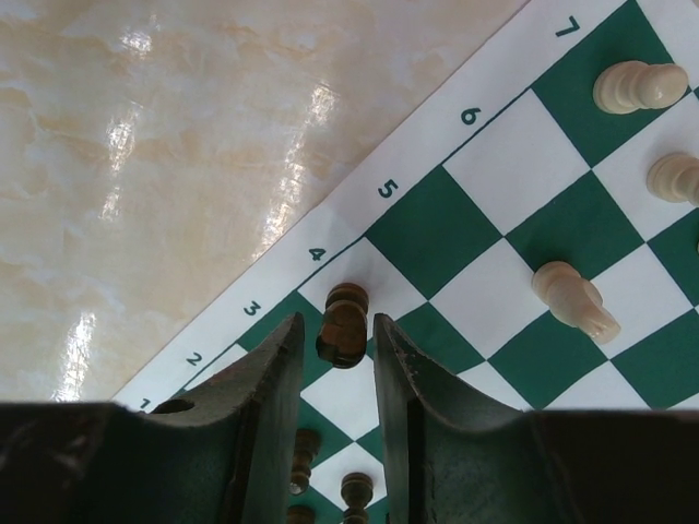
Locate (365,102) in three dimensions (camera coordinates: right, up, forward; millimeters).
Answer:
(5, 55, 144)

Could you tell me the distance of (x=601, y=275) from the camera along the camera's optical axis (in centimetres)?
16.3

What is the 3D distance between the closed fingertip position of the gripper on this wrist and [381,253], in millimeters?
32

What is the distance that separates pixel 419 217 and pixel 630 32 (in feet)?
0.28

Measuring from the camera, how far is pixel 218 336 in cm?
18.2

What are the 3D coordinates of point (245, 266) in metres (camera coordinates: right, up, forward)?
(-0.041, -0.001, 0.170)

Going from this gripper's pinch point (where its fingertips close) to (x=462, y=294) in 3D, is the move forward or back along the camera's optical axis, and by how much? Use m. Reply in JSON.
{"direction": "forward", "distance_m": 0.019}

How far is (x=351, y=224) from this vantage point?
0.16m

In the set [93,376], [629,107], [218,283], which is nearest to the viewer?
[629,107]

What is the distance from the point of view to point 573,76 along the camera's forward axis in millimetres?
137

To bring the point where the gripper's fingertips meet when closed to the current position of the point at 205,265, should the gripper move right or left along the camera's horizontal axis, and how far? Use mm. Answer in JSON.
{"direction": "left", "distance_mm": 54}

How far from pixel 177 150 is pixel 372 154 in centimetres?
7.0

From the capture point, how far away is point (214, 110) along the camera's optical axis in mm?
148

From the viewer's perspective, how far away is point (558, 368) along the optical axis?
17.9cm

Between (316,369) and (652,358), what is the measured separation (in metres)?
0.14

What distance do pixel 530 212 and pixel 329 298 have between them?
0.08 m

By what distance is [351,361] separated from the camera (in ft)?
0.47

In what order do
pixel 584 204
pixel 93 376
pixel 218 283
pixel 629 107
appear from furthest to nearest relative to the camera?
pixel 93 376, pixel 218 283, pixel 584 204, pixel 629 107

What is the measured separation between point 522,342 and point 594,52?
10.7cm

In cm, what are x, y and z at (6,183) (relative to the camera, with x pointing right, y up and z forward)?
(-13.1, 3.1, 16.1)

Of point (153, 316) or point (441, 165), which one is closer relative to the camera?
point (441, 165)

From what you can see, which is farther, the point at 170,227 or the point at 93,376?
the point at 93,376

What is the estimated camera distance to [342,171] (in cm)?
15.4

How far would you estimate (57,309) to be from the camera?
0.598 feet

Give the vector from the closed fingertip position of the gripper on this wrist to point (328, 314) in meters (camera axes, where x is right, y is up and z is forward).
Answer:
(-0.004, 0.003, 0.003)

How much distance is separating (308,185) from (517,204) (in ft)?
0.25
